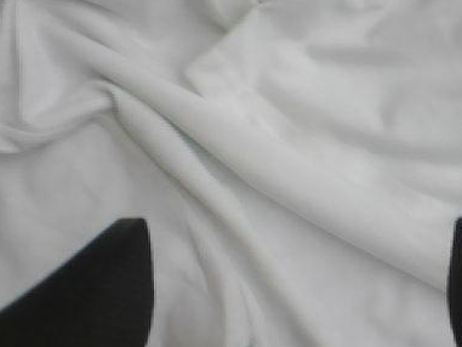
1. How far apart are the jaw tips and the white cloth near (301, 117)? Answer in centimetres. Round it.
19
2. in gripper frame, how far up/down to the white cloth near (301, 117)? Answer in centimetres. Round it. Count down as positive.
4
